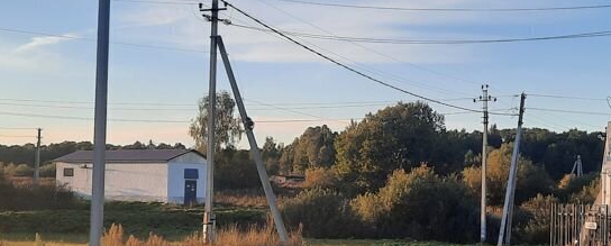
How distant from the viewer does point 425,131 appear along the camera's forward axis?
73.5m

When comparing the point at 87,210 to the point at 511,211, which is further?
the point at 87,210

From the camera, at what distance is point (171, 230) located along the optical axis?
39.1 meters

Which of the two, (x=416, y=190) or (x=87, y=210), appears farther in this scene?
(x=87, y=210)

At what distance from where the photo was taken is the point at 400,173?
150ft

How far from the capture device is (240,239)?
25.8 metres

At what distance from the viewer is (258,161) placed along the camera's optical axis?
79.2ft

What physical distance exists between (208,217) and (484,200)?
15.0 metres

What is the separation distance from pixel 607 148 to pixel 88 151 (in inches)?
2294

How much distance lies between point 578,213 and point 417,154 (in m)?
55.9

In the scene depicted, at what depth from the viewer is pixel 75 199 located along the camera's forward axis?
55.3 meters

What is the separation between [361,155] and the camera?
231 feet

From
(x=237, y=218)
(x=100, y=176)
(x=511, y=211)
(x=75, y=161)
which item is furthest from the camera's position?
(x=75, y=161)

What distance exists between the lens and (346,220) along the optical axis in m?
42.3

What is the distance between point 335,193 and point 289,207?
3.60 meters

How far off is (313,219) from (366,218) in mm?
2794

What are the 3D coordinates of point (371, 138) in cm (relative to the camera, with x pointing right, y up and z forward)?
(553, -133, 7042)

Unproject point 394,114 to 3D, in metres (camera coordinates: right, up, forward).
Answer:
(7.82, 0.78, 73.37)

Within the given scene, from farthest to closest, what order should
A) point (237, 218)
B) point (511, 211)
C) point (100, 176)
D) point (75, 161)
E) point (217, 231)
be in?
1. point (75, 161)
2. point (237, 218)
3. point (511, 211)
4. point (217, 231)
5. point (100, 176)

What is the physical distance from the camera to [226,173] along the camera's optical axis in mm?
72783

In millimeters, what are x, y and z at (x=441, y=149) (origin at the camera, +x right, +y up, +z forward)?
(12405, -2457, 76122)

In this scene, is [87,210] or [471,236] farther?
[87,210]

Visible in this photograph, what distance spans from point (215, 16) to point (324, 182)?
4134cm
